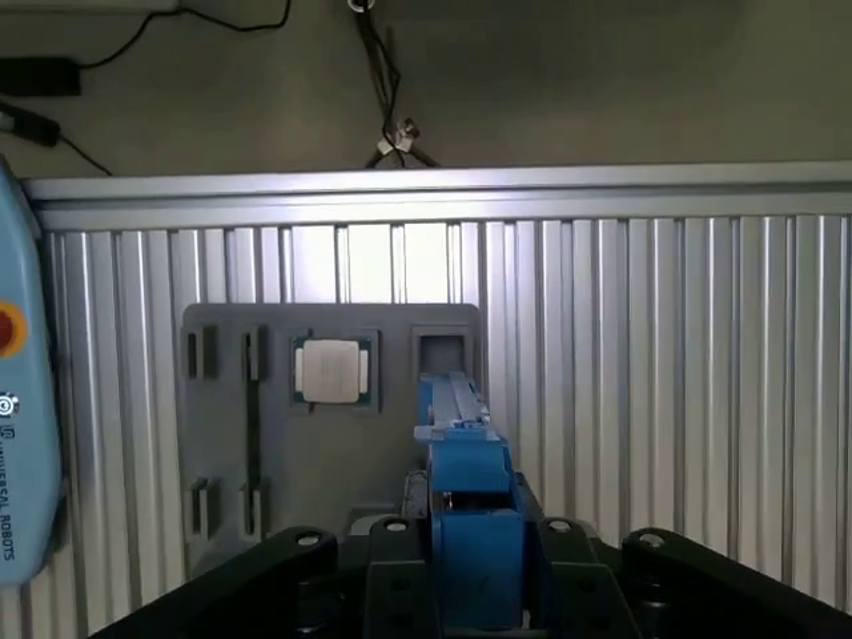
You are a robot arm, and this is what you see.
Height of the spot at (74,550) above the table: 0 mm.
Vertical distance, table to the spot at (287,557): 277 mm.
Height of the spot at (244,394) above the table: 21 mm.
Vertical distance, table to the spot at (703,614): 280 mm.
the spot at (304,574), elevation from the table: 275 mm.
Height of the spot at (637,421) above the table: 0 mm.
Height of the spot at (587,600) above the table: 290 mm.
